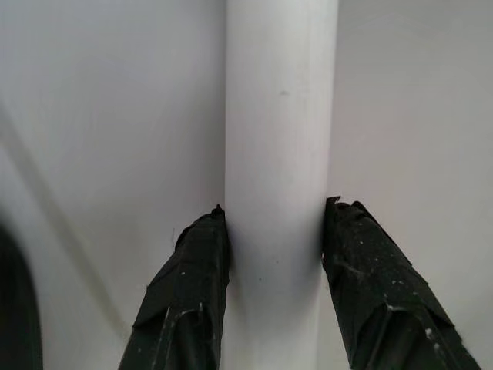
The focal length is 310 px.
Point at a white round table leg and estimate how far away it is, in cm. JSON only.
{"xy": [281, 116], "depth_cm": 7.6}
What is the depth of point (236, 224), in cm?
8.9
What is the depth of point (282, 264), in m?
0.086
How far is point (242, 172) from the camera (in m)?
0.084
